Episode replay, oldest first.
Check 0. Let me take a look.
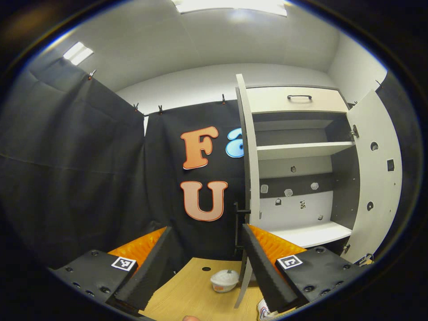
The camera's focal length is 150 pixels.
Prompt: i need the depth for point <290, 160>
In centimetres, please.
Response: 66

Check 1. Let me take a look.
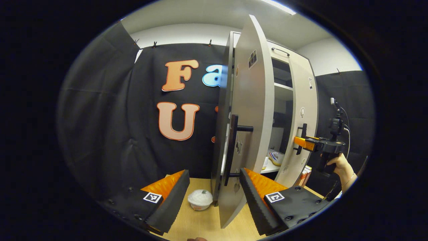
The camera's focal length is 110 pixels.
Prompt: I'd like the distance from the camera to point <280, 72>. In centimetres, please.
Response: 53

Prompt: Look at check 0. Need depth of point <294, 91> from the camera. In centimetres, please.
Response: 45

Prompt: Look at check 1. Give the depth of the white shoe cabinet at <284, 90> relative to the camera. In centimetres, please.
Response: 45

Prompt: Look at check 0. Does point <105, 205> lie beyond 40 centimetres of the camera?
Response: yes

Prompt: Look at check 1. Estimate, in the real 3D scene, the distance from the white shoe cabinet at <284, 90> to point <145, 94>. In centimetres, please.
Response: 96

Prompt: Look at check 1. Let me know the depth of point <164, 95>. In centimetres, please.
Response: 73

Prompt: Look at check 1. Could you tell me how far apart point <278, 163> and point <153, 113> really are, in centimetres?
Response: 93

